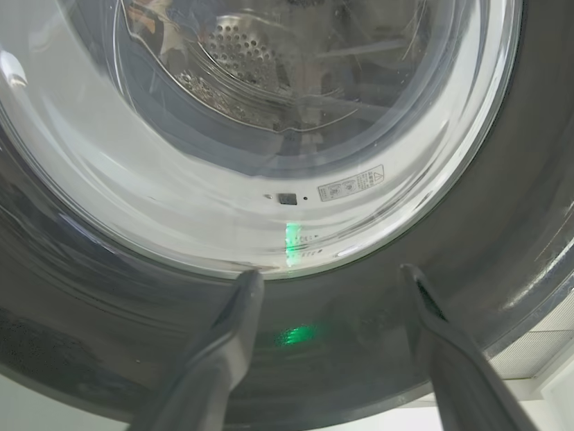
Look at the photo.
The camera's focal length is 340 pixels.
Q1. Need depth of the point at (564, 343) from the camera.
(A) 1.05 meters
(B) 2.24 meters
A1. (A)

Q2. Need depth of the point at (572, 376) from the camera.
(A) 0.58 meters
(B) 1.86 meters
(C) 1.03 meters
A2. (C)

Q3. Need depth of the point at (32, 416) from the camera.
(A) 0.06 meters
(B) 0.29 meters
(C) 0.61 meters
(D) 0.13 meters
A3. (C)

